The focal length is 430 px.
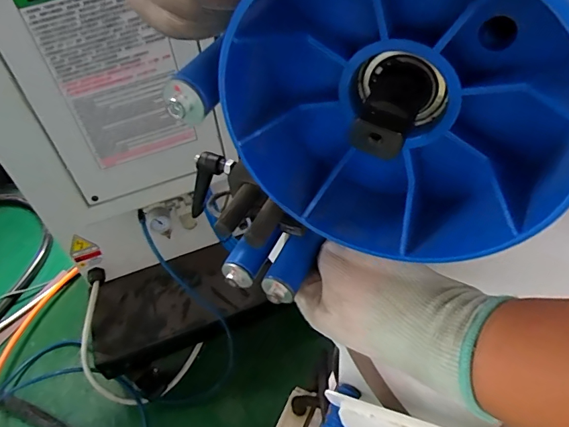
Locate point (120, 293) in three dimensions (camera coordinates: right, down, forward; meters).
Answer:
(-0.364, 0.178, 0.935)

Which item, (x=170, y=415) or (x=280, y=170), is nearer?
(x=280, y=170)

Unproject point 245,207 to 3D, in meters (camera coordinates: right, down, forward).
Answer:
(-0.022, -0.004, 0.248)

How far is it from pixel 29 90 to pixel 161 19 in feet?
1.257

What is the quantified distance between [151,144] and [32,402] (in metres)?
0.750

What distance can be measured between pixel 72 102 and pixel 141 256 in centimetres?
52.0

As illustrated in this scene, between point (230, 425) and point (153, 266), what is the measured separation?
1.263 feet

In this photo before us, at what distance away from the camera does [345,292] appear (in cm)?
23.7

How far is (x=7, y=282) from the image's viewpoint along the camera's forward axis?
1341mm

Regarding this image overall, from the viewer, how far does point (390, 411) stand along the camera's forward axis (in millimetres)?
463

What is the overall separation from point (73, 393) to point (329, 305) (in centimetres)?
96.5

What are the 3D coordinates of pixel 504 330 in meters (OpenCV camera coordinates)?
(0.092, 0.049, 0.189)

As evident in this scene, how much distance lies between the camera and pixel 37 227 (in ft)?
4.747

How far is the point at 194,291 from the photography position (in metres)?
0.917

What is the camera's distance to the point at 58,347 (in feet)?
3.439

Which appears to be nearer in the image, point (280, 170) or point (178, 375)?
point (280, 170)

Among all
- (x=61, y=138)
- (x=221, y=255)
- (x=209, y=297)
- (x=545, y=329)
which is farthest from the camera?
(x=221, y=255)

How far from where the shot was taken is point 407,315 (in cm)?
21.9

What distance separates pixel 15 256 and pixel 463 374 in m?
1.526

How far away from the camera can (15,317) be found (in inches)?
43.75

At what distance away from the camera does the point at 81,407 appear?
3.139 ft

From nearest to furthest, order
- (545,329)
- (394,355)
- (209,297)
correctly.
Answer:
(545,329), (394,355), (209,297)
